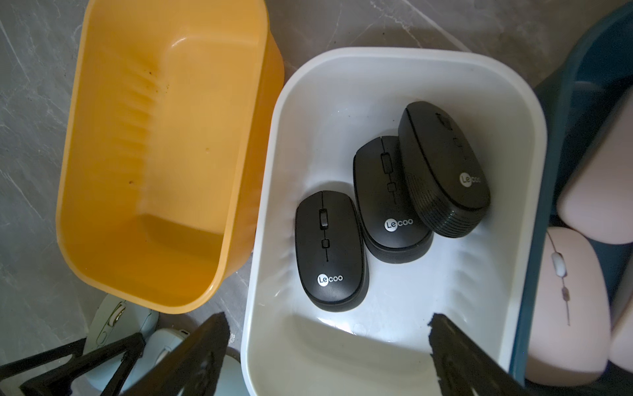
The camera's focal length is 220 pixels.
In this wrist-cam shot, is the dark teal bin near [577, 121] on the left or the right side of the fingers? Going by the photo, right.
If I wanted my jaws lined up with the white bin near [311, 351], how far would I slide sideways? Around 1 cm to the left.
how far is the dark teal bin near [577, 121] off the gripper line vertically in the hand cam It's 6 cm up.
